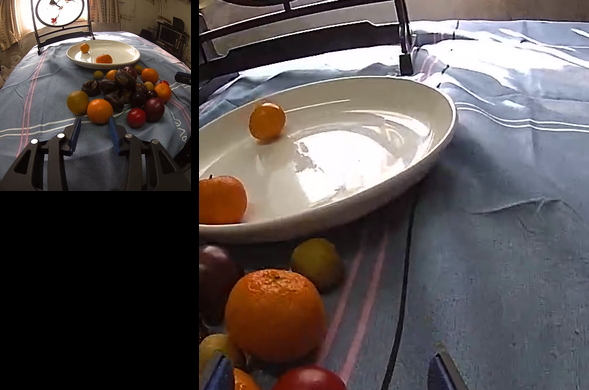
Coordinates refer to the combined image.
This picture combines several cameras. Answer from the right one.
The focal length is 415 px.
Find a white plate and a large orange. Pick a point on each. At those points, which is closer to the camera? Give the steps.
White plate: pixel (398, 123), depth ~ 34.8 cm
Large orange: pixel (276, 314), depth ~ 17.3 cm
Compare the depths: 17.3 < 34.8
Answer: large orange
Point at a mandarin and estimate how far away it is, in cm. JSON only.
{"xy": [216, 198], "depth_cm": 26.7}
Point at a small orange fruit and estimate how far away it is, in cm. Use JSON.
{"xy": [266, 121], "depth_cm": 38.1}
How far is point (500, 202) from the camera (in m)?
0.241
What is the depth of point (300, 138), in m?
0.383
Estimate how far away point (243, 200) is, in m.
0.276
